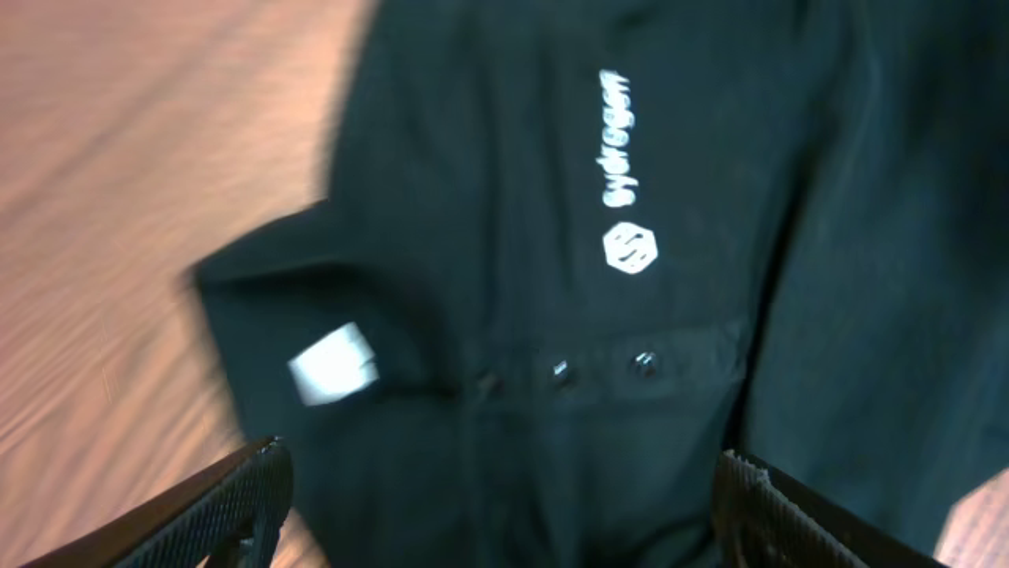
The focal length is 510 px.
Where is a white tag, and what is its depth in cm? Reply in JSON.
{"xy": [335, 369], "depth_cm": 23.4}
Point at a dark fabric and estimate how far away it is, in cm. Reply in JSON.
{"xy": [811, 313], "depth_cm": 24.9}
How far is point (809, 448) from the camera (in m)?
0.234
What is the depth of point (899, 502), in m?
0.230
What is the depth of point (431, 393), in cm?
23.0
